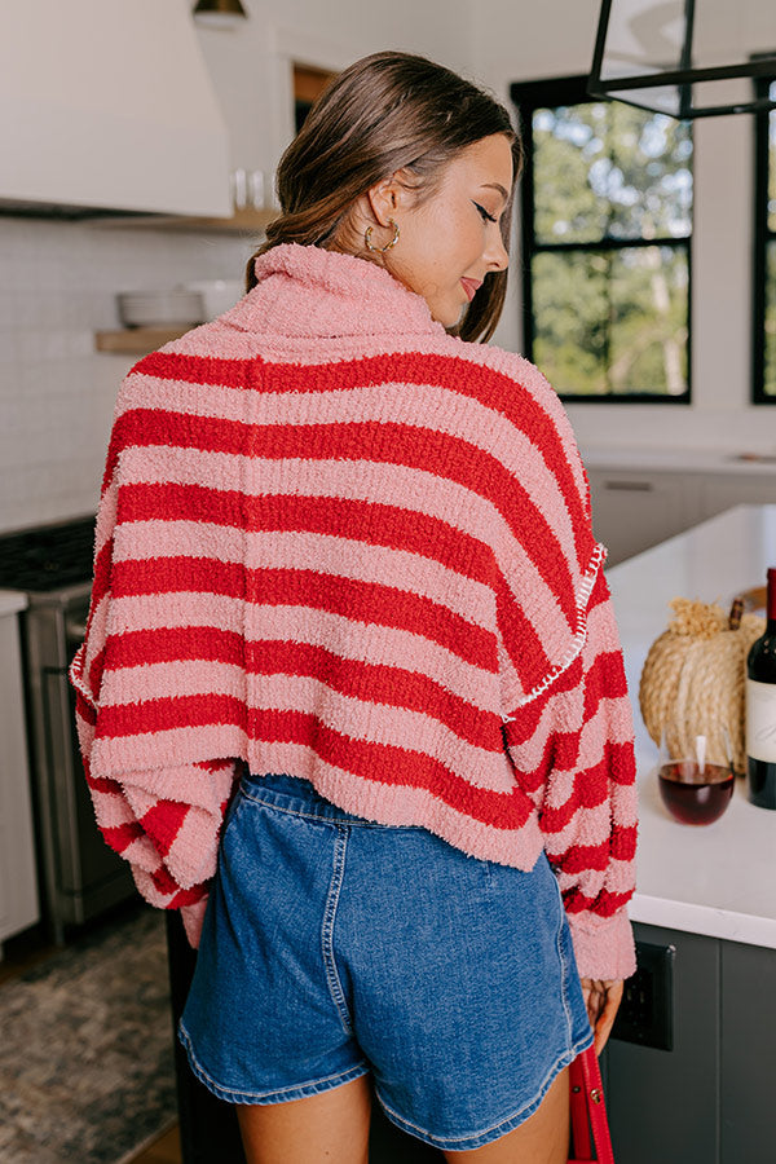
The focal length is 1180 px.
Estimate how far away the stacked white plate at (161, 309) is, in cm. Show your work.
Endpoints: (117, 312), (203, 307)
Actual size: about 26.9 cm
Size in pixels = sqrt((203 - 117)^2 + (312 - 307)^2) = 86 px
Distance = focal length * actual size / size in pixels = 1180 * 26.9 / 86 = 369.1 cm
